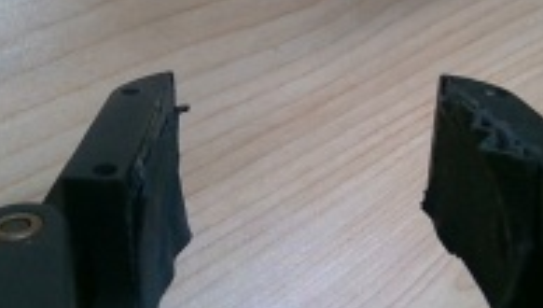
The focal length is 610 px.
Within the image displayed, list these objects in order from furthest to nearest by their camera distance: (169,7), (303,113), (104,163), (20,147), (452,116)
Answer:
(303,113) > (169,7) > (20,147) > (452,116) > (104,163)

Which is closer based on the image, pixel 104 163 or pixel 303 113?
pixel 104 163

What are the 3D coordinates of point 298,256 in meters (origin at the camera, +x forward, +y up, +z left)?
(0.180, -0.030, -0.007)

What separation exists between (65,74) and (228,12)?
0.050 m

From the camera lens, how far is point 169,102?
9.8 centimetres

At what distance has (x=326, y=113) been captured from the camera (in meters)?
0.188

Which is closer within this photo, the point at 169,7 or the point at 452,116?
the point at 452,116

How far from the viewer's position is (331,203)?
0.187 meters

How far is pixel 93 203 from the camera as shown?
0.074 meters

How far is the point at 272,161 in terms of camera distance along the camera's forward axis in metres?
0.176

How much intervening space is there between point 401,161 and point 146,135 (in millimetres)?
134

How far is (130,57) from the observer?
153 mm

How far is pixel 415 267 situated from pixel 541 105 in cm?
9.4

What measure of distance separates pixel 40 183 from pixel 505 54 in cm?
17.9

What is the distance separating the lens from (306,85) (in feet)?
0.602

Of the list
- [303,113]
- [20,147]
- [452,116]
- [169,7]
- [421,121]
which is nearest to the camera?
[452,116]

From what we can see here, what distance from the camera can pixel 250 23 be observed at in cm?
17.3

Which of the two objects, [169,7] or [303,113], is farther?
[303,113]

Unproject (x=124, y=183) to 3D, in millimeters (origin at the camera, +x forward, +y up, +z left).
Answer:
(73, -4, 18)

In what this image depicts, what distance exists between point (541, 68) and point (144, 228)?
218 millimetres

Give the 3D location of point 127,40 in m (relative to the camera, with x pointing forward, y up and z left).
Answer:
(0.153, 0.029, 0.037)

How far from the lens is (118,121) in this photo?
88mm

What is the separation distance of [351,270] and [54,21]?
11.3cm
